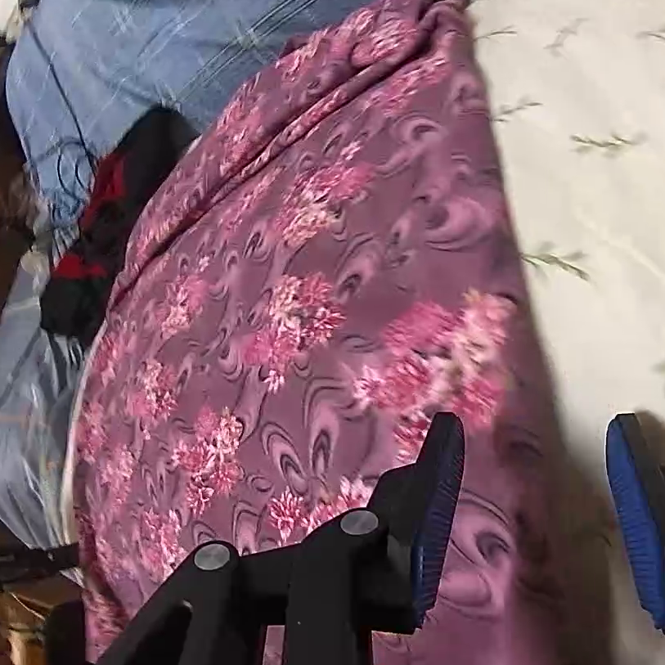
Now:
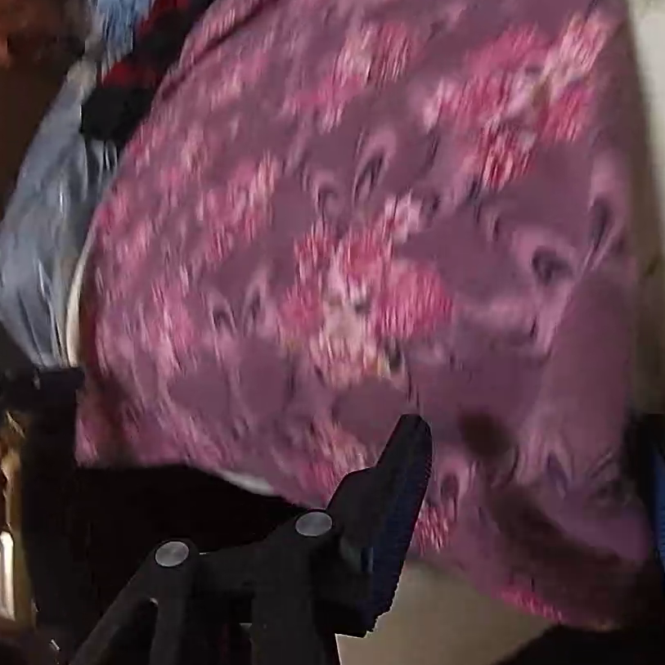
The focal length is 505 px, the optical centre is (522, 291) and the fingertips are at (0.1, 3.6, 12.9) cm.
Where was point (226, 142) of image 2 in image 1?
[184, 383]
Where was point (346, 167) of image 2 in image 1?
[299, 440]
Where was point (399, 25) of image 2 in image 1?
[319, 280]
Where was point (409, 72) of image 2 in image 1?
[335, 343]
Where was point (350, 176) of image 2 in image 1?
[305, 450]
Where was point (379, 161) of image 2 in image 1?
[325, 437]
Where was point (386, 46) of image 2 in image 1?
[310, 307]
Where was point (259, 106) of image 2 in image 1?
[207, 347]
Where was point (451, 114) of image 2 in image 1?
[380, 396]
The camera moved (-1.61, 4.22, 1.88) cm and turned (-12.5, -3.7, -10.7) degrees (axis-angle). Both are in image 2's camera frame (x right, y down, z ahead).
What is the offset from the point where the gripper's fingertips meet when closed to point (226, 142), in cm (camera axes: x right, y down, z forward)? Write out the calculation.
Match in image 1: (184, 383)
Lens distortion: too large to triangulate
Estimated depth: about 21.2 cm
Right of the camera: about -14.7 cm
Down from the camera: about -7.4 cm
From the fingertips = (right, down, depth) - fingertips = (-14.7, -7.4, 21.2) - (0.1, 3.6, 12.9) = (-14.8, -11.0, 8.3) cm
Between the fingers? no
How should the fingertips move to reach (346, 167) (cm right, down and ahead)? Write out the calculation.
Match in image 1: (299, 440)
Lens distortion: too large to triangulate
Estimated depth: about 15.3 cm
Right of the camera: about -5.7 cm
Down from the camera: about -4.0 cm
From the fingertips = (right, down, depth) - fingertips = (-5.7, -4.0, 15.3) - (0.1, 3.6, 12.9) = (-5.8, -7.6, 2.4) cm
Between the fingers? no
